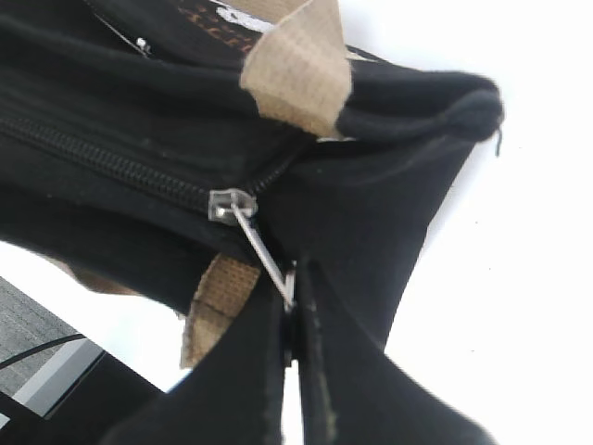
(1) What depth would a depth sensor at the camera report for the point at x=546, y=98?
Solution: approx. 278 millimeters
(2) What depth would a depth sensor at the camera report for the point at x=500, y=330?
Solution: approx. 297 millimeters
(3) What depth would a depth sensor at the camera report for the point at x=534, y=84?
Solution: approx. 278 millimeters
(4) What depth would a depth sensor at the camera report for the point at x=204, y=386?
Solution: approx. 68 millimeters
